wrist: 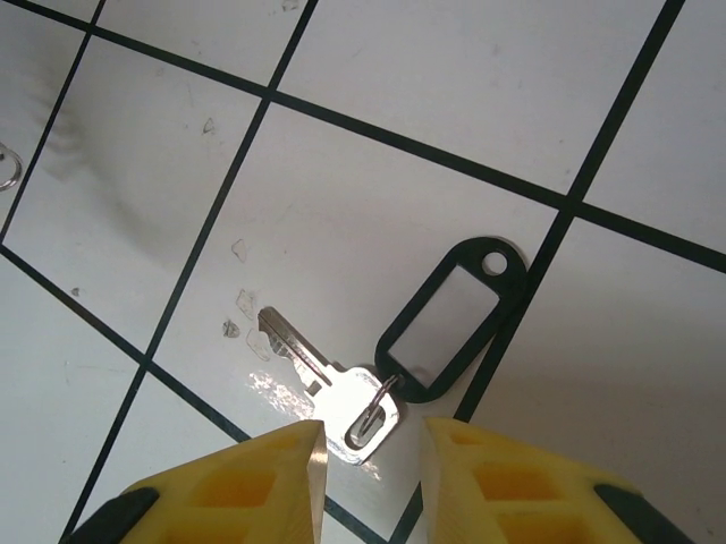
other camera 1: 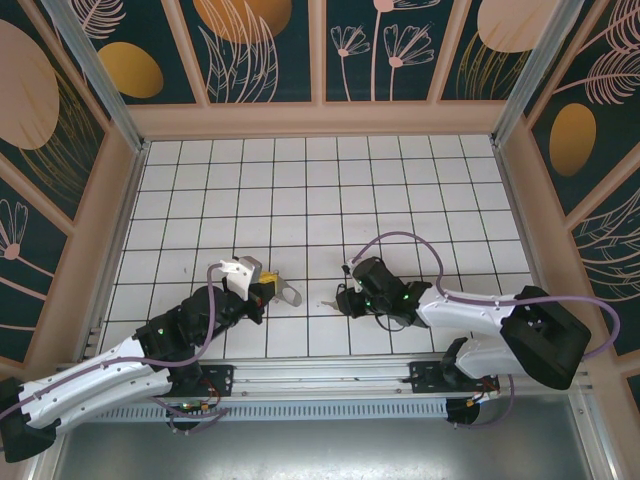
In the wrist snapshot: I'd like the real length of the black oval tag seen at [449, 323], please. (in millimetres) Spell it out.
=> Forty-nine millimetres.
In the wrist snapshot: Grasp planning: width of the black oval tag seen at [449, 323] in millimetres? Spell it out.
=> Twenty-two millimetres.
